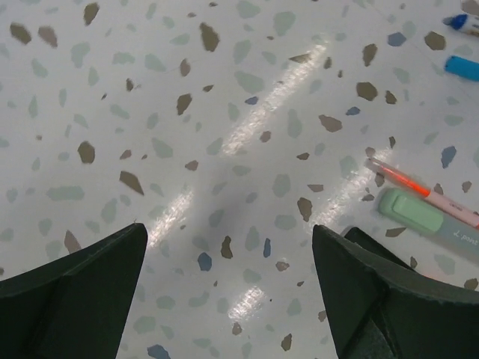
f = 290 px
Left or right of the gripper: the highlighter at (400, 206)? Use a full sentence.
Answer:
Aligning the TCP with the highlighter at (400, 206) requires a shift to the right.
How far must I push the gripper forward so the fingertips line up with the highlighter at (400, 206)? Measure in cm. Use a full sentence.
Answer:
To be level with the highlighter at (400, 206), the gripper must still advance 5.8 centimeters.
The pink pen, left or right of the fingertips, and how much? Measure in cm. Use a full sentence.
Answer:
Compared with the fingertips, the pink pen sits off to the side by 17.0 centimeters right.
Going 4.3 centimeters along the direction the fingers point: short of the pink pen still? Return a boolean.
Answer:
True
